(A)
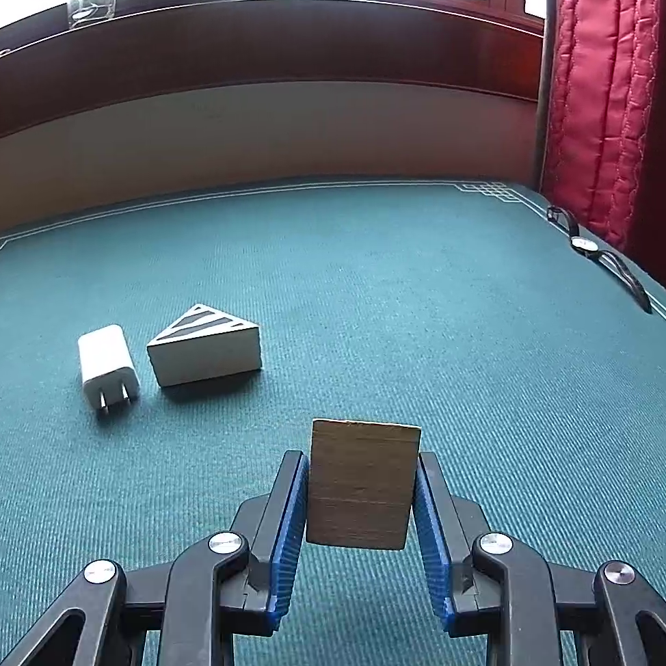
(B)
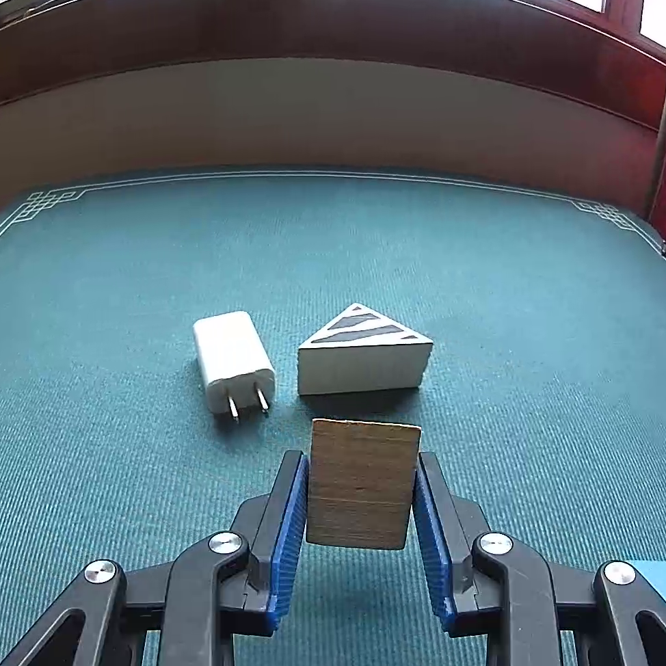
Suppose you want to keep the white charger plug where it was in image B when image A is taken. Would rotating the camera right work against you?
yes

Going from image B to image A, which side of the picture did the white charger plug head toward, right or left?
left

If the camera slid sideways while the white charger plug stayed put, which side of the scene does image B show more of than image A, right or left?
left

